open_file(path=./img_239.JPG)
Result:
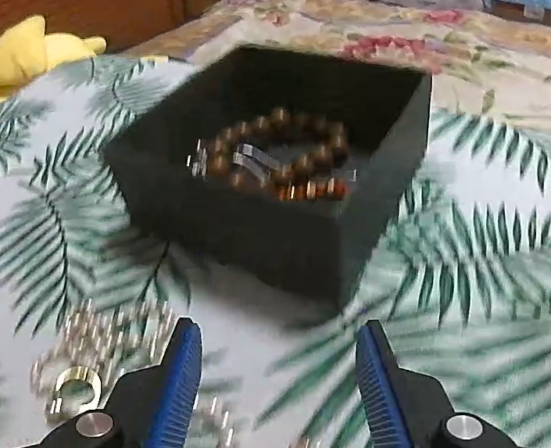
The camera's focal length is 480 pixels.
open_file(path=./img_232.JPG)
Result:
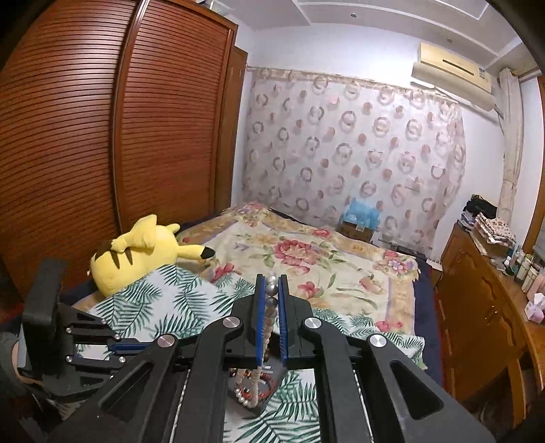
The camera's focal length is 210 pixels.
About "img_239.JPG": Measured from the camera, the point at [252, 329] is 21 centimetres away.
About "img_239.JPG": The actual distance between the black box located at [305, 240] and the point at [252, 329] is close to 5 centimetres.
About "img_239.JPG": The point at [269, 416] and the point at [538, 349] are 12 centimetres apart.
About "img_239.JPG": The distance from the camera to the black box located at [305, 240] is 19 centimetres.
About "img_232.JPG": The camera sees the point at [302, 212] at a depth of 222 centimetres.
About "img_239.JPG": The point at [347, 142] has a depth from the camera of 29 centimetres.
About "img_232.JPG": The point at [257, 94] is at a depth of 196 centimetres.
